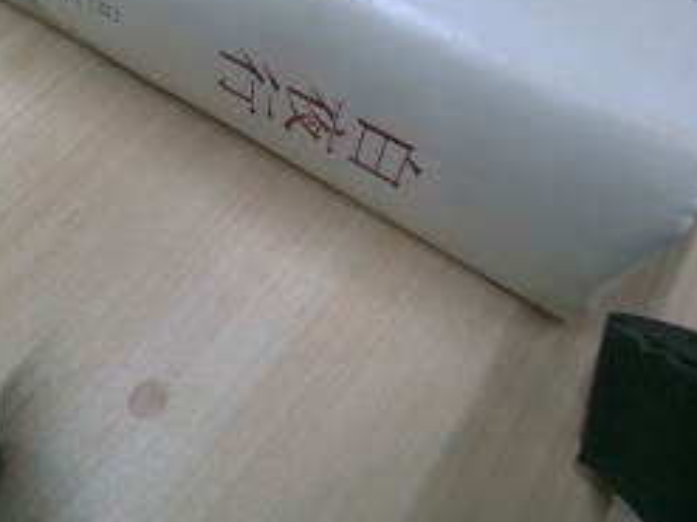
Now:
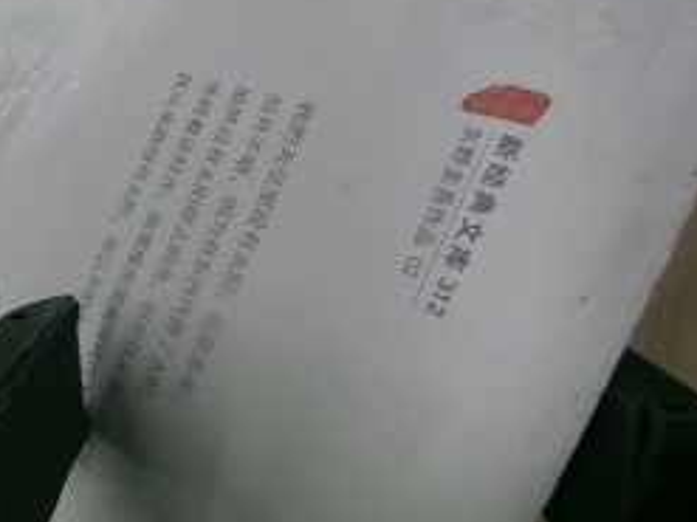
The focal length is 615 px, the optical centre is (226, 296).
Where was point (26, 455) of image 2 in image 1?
on the gripper
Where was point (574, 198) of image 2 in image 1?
moved
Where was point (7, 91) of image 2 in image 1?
out of view
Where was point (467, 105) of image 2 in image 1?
moved
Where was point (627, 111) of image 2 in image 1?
moved
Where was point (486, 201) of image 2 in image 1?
moved
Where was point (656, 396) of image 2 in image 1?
on the gripper
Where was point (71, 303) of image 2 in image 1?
on the gripper
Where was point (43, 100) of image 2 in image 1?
out of view
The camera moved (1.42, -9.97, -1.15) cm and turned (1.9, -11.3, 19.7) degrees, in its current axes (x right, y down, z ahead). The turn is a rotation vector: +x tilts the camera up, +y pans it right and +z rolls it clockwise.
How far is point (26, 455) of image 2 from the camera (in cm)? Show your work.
In image 1: it moves with the camera, so can't triangulate
Depth ≈ 7.3 cm
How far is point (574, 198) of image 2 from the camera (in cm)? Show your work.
In image 1: it moved, so can't triangulate
Depth ≈ 8.1 cm
